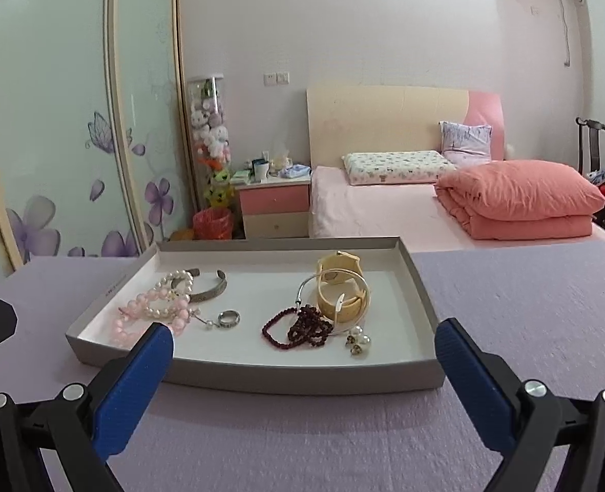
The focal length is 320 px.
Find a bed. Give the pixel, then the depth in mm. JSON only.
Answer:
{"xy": [408, 207], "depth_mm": 1421}

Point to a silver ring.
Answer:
[228, 319]

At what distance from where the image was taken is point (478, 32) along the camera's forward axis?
1729 millimetres

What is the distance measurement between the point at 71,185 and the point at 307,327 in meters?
1.209

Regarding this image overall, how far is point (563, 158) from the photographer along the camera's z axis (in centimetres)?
207.7

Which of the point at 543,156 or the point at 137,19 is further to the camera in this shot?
the point at 543,156

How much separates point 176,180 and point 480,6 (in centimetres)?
267.1

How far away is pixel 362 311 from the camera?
28.8 cm

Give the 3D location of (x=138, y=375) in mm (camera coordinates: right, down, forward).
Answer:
(-50, 40, 81)

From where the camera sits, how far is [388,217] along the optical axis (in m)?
1.327

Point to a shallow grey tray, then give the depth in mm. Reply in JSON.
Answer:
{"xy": [285, 379], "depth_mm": 205}

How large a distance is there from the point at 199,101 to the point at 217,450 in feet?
6.940

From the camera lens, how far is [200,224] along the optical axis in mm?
1930

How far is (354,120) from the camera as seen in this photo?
6.585ft

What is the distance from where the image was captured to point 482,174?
43.98 inches

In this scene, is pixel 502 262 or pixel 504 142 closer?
pixel 502 262

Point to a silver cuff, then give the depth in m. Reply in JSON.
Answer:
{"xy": [208, 287], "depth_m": 0.358}

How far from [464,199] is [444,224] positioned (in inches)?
5.79

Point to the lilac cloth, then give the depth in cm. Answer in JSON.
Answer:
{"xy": [561, 335], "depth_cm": 22.3}

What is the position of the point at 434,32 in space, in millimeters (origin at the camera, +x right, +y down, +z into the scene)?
(964, -1546, 1772)

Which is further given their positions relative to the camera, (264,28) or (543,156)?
(543,156)

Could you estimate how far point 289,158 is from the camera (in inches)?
81.84
